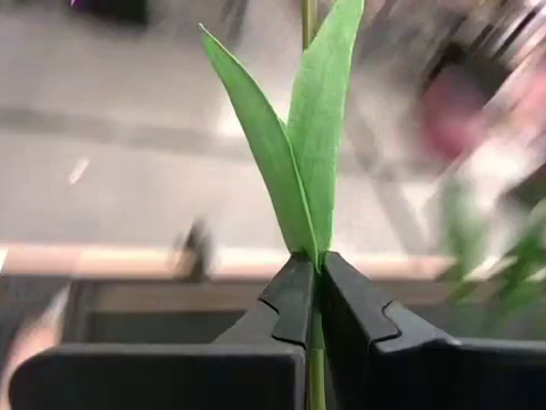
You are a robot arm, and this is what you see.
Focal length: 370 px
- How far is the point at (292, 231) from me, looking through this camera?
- Approximately 0.1 m.
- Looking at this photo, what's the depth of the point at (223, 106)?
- Approximately 2.2 m.
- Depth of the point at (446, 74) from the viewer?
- Approximately 2.9 m.
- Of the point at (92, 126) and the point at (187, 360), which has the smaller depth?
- The point at (187, 360).
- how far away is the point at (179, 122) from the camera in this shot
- Approximately 2.0 m.
